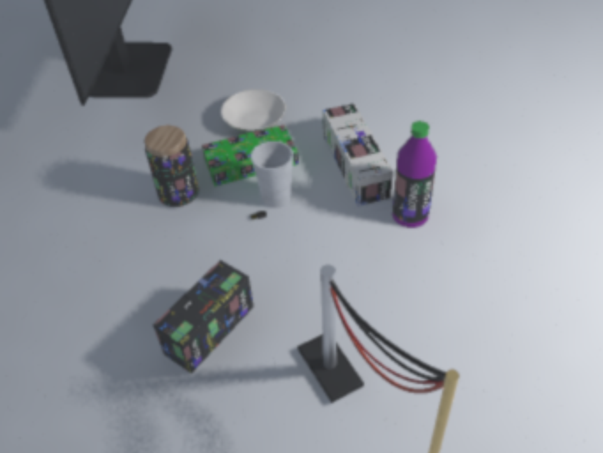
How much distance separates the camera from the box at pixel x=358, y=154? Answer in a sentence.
It's roughly 1.27 m from the lens.
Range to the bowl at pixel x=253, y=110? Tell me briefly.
1.49 m from the camera.
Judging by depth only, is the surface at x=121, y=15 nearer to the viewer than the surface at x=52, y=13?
No
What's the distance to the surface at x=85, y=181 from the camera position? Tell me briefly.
Roughly 1.36 m.
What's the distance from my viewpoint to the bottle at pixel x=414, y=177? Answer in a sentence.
It's roughly 1.15 m from the lens.
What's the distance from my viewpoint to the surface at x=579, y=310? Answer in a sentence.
The surface at x=579, y=310 sits about 1.10 m away.
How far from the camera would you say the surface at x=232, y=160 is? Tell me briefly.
About 1.33 m.
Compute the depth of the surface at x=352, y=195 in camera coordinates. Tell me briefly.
1.30 m or so.
